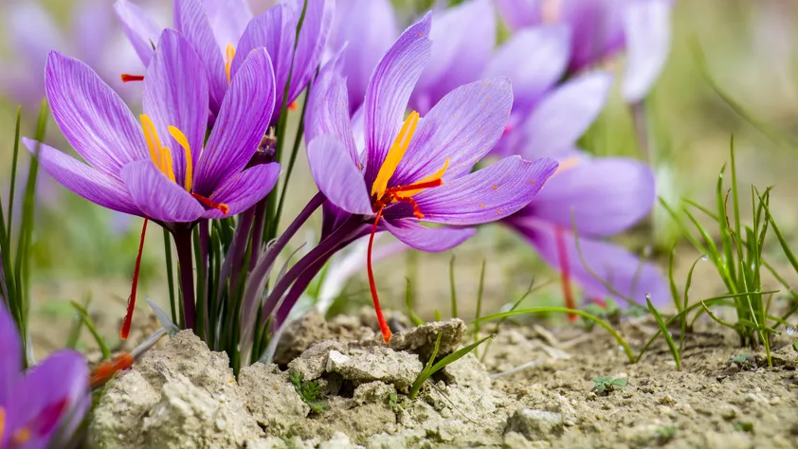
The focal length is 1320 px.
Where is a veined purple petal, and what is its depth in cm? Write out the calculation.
Pixel: (393, 92)
Edges: (367, 179), (427, 14)
Apparent size = √((427 - 367)² + (179 - 14)²) = 176 px
Real size ≈ 4.2 cm
Depth = focal length × real size / apparent size = 1320 × 4.2 / 176 = 31.5 cm
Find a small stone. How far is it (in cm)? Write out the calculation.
Pixel: (535, 423)
Edges: (507, 422), (563, 425)
Apparent size = √((563 - 507)² + (425 - 422)²) = 56 px
Real size ≈ 1.3 cm
Depth = focal length × real size / apparent size = 1320 × 1.3 / 56 = 30.6 cm
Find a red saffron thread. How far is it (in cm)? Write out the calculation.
Pixel: (135, 285)
Edges: (124, 338), (147, 217)
Apparent size = √((147 - 124)² + (338 - 217)²) = 123 px
Real size ≈ 2.9 cm
Depth = focal length × real size / apparent size = 1320 × 2.9 / 123 = 31.1 cm
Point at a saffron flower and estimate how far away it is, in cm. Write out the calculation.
Pixel: (413, 157)
Edges: (308, 146), (553, 171)
Apparent size = √((553 - 308)² + (171 - 146)²) = 246 px
Real size ≈ 5.9 cm
Depth = focal length × real size / apparent size = 1320 × 5.9 / 246 = 31.7 cm
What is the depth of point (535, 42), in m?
0.415
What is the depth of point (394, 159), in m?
0.314
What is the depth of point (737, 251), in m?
0.346
